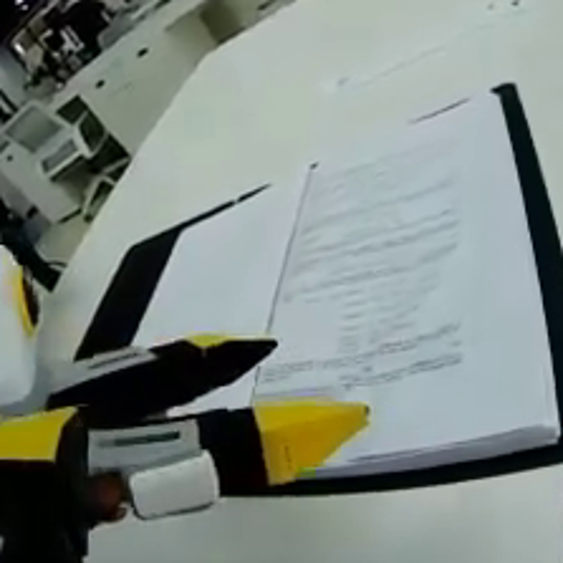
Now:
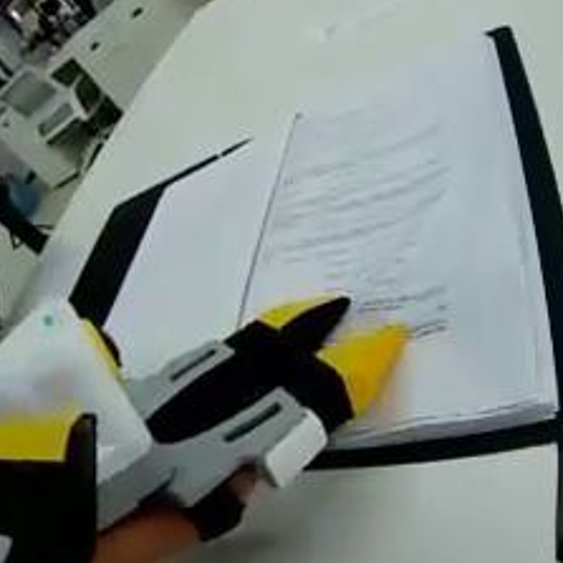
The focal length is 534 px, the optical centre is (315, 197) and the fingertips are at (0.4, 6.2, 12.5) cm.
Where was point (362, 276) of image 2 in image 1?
[378, 316]
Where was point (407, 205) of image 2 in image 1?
[420, 252]
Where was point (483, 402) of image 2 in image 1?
[491, 428]
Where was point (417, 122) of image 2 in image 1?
[430, 175]
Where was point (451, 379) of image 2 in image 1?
[463, 408]
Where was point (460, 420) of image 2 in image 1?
[470, 445]
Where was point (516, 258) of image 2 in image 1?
[522, 299]
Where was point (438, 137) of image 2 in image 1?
[451, 190]
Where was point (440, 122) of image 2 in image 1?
[453, 175]
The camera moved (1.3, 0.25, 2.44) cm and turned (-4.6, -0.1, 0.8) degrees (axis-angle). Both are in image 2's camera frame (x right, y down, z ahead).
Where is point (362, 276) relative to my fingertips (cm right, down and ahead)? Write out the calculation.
Same point in image 1: (378, 316)
Lens distortion: too large to triangulate
Depth by eye ~ 29.1 cm
Right of the camera = (x - centre x) * depth / focal length = (362 - 315) * 29.1 / 534 = 2.6 cm
Down from the camera = (y - centre y) * depth / focal length = (276 - 197) * 29.1 / 534 = 4.3 cm
Offset = (right, down, depth) - fingertips = (2.6, 4.3, 29.1) - (0.4, 6.2, 12.5) = (2.2, -1.9, 16.6) cm
Would closing now pinch that exact spot? no
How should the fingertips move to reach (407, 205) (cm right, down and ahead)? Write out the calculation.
Same point in image 1: (420, 252)
Lens distortion: too large to triangulate
Depth by eye ~ 30.8 cm
Right of the camera = (x - centre x) * depth / focal length = (407 - 315) * 30.8 / 534 = 5.3 cm
Down from the camera = (y - centre y) * depth / focal length = (205 - 197) * 30.8 / 534 = 0.5 cm
Offset = (right, down, depth) - fingertips = (5.3, 0.5, 30.8) - (0.4, 6.2, 12.5) = (4.9, -5.7, 18.3) cm
Would closing now pinch that exact spot? no
